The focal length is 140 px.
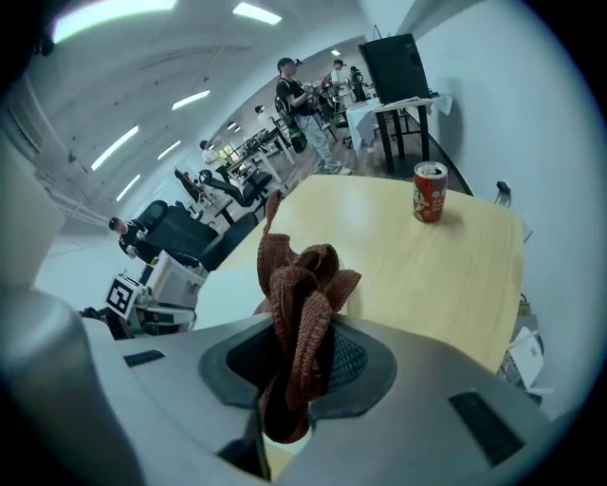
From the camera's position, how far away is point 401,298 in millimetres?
157

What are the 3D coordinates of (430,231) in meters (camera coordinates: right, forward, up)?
(0.208, 0.186, 0.014)

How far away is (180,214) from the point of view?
1.089 m

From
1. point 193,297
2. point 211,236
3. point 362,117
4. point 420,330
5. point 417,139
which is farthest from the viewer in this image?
point 193,297

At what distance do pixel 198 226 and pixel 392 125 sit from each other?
365.1 cm

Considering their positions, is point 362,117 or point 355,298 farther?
point 362,117

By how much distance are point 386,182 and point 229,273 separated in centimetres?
42.2

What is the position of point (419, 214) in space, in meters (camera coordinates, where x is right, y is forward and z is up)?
(0.194, 0.195, 0.042)

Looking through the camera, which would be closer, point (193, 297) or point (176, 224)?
point (176, 224)

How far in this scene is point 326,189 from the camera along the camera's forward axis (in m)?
0.408

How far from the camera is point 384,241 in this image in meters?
0.220

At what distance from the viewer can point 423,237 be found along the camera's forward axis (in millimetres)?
187

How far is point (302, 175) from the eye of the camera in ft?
8.117

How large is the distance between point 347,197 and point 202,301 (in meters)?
0.425

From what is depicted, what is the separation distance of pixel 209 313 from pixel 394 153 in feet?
7.806

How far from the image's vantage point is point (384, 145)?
118.1 centimetres

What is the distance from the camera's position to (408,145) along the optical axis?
5.013ft
